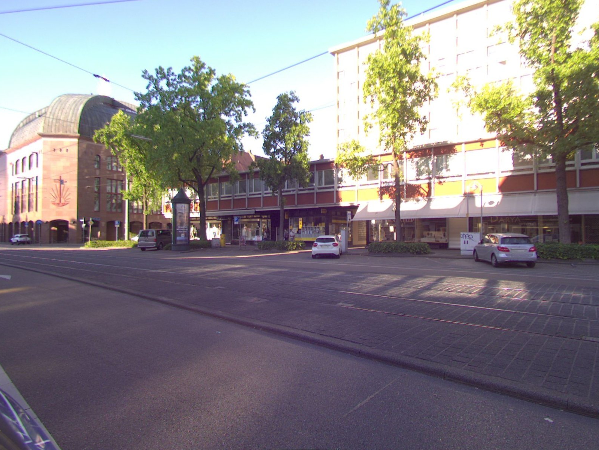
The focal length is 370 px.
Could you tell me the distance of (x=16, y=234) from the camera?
6708 centimetres

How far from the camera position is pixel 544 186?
2363cm

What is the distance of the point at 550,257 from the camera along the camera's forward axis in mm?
18495

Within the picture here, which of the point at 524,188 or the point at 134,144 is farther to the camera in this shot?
the point at 134,144

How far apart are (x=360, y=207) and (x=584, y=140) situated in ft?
55.3

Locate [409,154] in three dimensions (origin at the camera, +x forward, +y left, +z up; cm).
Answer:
(2951, -874, 545)

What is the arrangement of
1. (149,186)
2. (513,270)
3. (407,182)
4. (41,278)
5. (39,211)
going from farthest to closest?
(39,211) > (149,186) > (407,182) > (513,270) > (41,278)

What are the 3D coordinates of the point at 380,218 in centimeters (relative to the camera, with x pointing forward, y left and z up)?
(2992, -655, 50)

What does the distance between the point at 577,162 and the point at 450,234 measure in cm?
958

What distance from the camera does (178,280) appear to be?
1101cm

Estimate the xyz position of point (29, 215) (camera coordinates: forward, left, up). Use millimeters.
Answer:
(61142, 43333, 1494)

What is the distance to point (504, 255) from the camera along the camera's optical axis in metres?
16.7

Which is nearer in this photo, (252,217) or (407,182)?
(407,182)

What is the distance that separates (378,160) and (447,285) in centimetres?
2275

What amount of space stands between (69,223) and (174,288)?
57895 millimetres

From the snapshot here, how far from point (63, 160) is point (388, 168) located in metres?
51.6

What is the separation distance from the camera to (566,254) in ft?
59.6

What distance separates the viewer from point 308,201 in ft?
117

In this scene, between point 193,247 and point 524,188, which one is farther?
point 193,247

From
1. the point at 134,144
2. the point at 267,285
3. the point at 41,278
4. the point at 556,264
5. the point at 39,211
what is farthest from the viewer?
the point at 39,211

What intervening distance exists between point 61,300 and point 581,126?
24.2m

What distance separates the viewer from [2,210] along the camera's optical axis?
253 ft

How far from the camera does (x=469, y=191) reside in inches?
944
